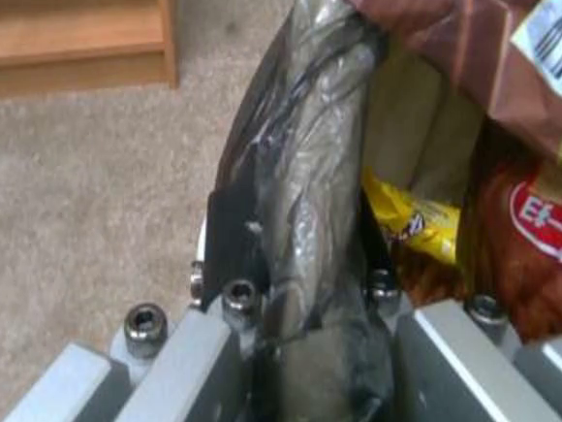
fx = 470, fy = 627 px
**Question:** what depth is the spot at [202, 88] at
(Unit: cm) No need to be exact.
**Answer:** The camera is 73 cm from the spot at [202, 88].

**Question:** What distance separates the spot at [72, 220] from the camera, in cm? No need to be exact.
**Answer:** It's roughly 59 cm from the lens.

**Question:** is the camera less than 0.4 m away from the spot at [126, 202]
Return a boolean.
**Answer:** false

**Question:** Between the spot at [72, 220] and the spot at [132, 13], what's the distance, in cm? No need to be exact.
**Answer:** Just about 27 cm.

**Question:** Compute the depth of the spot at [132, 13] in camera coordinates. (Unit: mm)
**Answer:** I'd estimate 716 mm.

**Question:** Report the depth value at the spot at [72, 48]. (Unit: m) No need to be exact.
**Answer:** Depth: 0.66 m.

